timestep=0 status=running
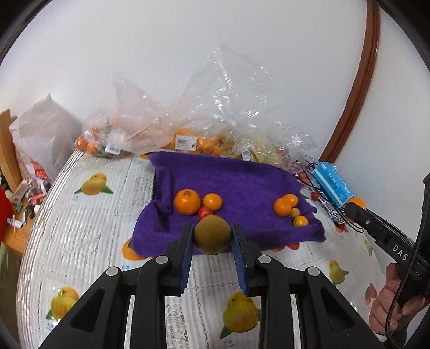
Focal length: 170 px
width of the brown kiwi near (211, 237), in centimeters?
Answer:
2.7 centimeters
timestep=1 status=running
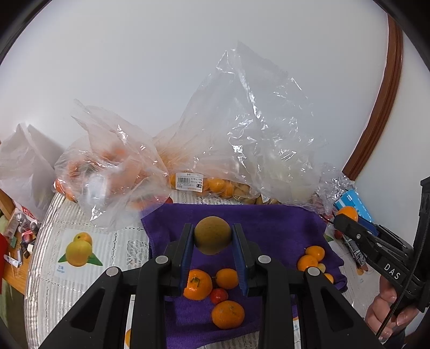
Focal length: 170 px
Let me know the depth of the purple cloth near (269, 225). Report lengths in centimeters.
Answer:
31.3 centimeters
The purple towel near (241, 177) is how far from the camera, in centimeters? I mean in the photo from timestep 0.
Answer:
40.2 centimeters
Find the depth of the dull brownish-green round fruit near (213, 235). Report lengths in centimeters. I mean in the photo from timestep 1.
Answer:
10.4 centimeters
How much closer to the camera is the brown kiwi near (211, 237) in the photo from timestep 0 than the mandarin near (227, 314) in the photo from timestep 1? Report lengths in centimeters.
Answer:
5.1 centimeters
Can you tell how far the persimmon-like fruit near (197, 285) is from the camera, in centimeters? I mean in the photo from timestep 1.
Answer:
17.5 centimeters
